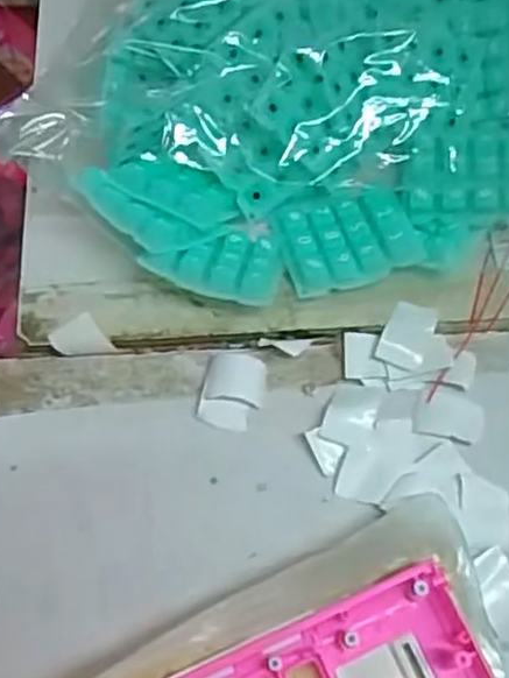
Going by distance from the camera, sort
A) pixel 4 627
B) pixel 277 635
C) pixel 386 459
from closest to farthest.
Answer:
pixel 277 635, pixel 4 627, pixel 386 459

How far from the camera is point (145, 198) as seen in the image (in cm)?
33.2

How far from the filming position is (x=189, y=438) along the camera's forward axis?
12.77 inches

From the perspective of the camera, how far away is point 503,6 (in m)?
0.37

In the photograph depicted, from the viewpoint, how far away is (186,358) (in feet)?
1.11

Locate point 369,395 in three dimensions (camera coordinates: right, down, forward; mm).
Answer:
(49, 24, 331)

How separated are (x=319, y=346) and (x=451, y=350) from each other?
5.8 cm

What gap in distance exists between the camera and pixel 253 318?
337 mm

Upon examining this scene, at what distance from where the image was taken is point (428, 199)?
34.4 centimetres

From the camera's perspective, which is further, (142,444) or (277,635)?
(142,444)

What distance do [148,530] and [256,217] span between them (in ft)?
0.48

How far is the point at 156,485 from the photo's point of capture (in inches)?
12.40

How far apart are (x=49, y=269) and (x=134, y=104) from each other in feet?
0.27

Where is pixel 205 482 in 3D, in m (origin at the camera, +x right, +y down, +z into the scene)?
(-0.019, 0.058, 0.315)

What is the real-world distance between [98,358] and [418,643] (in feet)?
0.56

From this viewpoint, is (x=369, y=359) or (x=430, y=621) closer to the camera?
(x=430, y=621)

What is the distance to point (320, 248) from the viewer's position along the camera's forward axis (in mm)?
341

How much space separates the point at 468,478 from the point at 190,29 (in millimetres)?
233

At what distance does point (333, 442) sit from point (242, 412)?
4.0 cm

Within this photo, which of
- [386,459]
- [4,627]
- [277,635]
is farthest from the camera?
[386,459]

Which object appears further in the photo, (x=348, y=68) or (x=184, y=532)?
(x=348, y=68)

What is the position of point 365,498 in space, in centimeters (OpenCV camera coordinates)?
(4.5, 6.4, 31.2)

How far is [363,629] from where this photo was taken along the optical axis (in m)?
0.26
